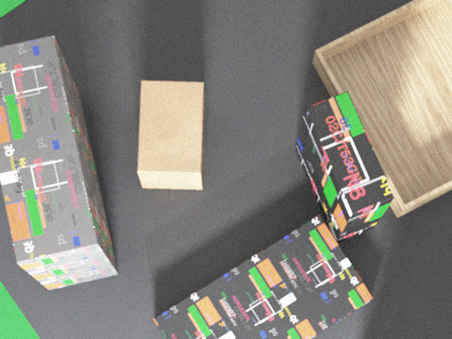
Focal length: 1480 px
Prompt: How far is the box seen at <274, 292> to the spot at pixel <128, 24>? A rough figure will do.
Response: Just about 0.3m.

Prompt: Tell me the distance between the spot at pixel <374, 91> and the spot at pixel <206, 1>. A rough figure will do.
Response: The distance is about 0.2m.

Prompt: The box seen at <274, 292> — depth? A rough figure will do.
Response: Around 1.3m.

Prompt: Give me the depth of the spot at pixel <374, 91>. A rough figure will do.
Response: 1.4m.

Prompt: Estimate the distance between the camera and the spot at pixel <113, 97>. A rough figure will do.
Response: The depth is 1.4m.

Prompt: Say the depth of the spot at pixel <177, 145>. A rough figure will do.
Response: Close to 1.3m.

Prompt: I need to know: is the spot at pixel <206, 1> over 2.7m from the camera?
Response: no

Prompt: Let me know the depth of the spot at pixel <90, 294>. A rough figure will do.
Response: 1.4m, roughly.

